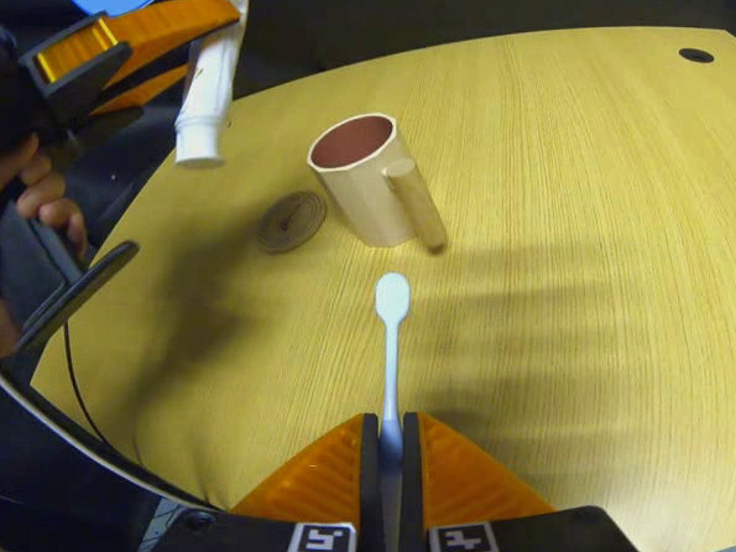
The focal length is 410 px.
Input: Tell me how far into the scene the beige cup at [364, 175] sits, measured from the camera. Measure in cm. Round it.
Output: Roughly 28cm from the viewpoint.
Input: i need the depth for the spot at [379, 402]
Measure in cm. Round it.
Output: The spot at [379, 402] sits about 26cm away.
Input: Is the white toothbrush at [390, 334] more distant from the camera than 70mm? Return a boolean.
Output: true
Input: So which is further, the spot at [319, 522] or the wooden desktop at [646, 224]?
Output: The wooden desktop at [646, 224] lies farther out.
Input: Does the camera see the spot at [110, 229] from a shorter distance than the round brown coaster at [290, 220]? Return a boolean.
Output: false
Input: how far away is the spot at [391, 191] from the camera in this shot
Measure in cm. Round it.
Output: Estimated at 30cm.
